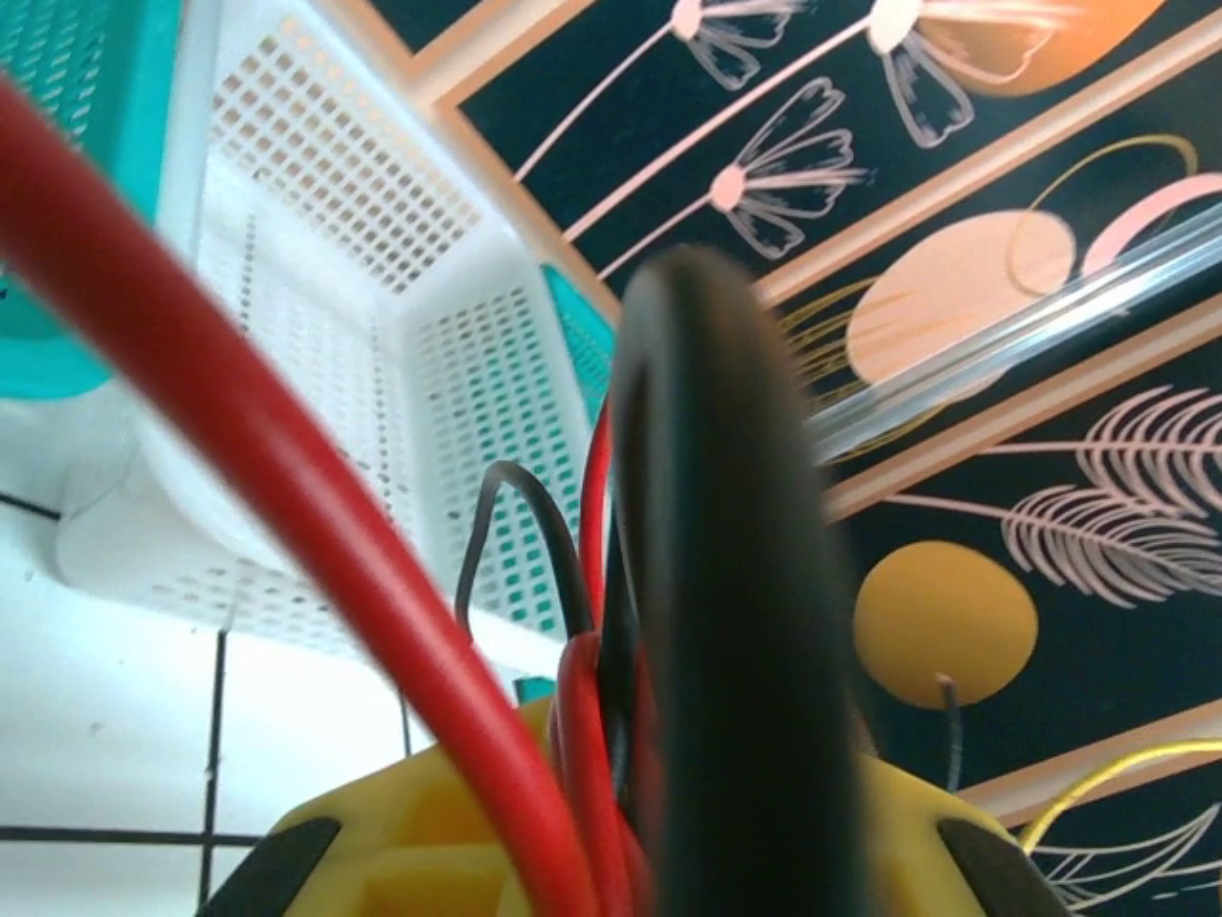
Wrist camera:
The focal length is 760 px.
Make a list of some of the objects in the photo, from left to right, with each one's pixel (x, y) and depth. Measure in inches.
teal plastic basket: [102, 69]; 9.3 in
white plastic basket: [417, 325]; 20.5 in
teal plastic basket: [590, 342]; 24.9 in
black cable: [951, 707]; 29.6 in
yellow cable: [1028, 835]; 25.9 in
clear plastic tube: [1173, 258]; 31.4 in

